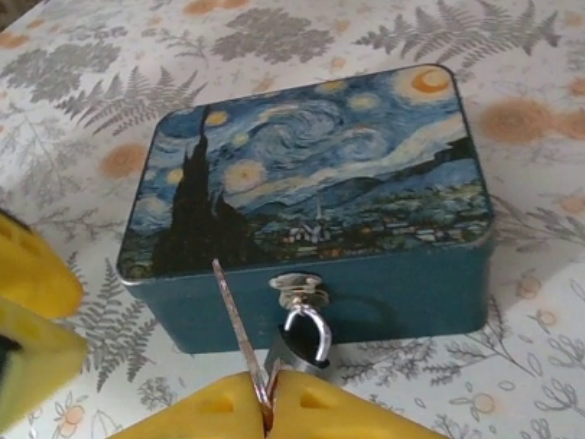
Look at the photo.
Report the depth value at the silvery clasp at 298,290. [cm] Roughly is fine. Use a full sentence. The silvery clasp at 298,290 appears at a camera distance of 26 centimetres.
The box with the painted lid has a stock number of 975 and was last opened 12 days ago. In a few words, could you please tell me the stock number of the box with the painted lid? Stock number 975
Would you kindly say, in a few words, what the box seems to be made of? Painted metal, probably tin
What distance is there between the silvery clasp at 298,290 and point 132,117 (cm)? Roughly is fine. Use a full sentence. Going straight from the silvery clasp at 298,290 to point 132,117 covers 29 centimetres.
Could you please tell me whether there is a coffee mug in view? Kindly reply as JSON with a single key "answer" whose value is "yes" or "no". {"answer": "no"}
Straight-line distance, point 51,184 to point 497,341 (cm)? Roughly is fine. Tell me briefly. Between point 51,184 and point 497,341, the distance is 35 centimetres.
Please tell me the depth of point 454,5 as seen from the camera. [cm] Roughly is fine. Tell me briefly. Point 454,5 sits 48 centimetres from the camera.
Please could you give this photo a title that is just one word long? Locked
